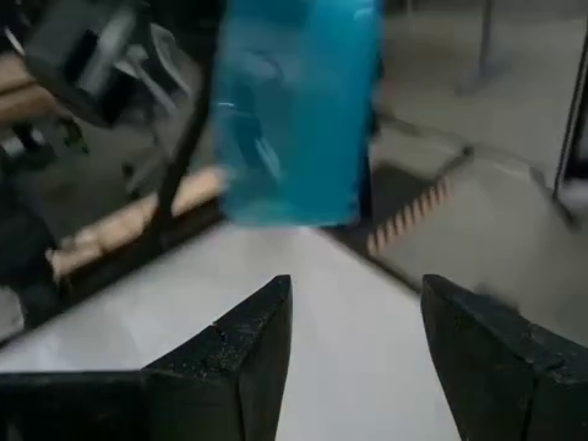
What's the camera depth reading for the point at (439, 335) in cm?
9.1 cm.
Give me the depth of the point at (473, 326). Report lengths in cm.
7.4 cm.
Give me the range from the camera to the point at (150, 224). Report lengths in cm.
64.1 cm.
Is the point at (484, 88) farther from the camera than the point at (505, 243), or is it the other way around?
The point at (484, 88).
If I drew a straight line from the point at (473, 326) to the point at (439, 335), how long would it be in cm?
1.7 cm.
How far is it from the point at (505, 243) over to the point at (484, 88) in cm?
195.6 cm.
i need the depth for the point at (461, 326)
Report lengths in cm.
8.0 cm.
